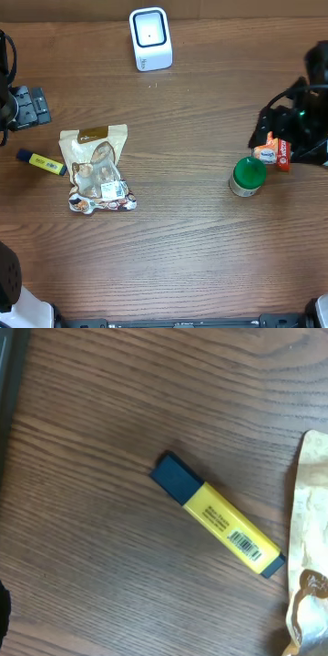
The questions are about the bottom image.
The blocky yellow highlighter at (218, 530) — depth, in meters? 0.255 meters
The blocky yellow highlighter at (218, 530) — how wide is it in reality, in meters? 0.025 meters
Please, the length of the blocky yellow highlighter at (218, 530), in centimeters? 11.6 centimeters
